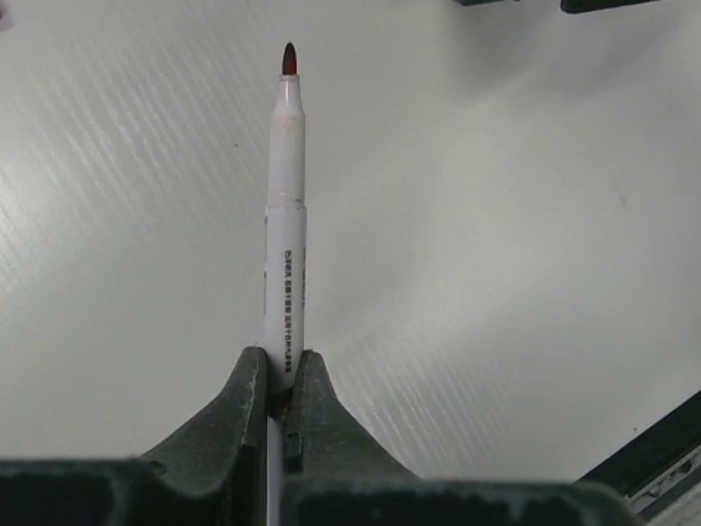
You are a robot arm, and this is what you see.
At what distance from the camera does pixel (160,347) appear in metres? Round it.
I'd say 0.21 m.
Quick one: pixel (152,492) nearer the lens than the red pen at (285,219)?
Yes
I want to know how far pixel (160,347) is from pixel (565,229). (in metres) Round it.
Roughly 0.18 m.
